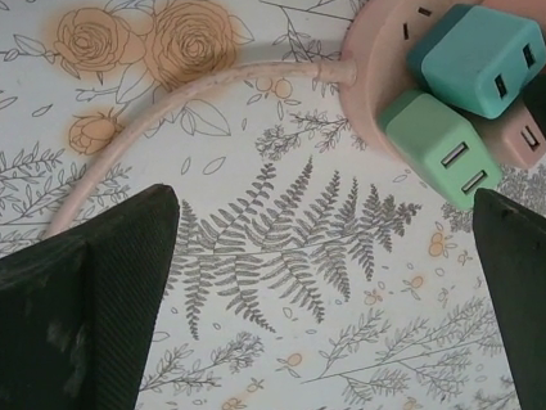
Check whether the teal plug at column 479, row 55 sits less than 200 mm away from the jaw tips. Answer in JSON.
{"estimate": true}
i need the depth for the round pink socket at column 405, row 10
I need it in mm. A rough figure will do. Answer in JSON.
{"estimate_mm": 240}
Which side of the fingers is the round pink socket on, and how far over? I need it in mm. A rough figure will do. Answer in JSON. Positive means right.
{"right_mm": 39}
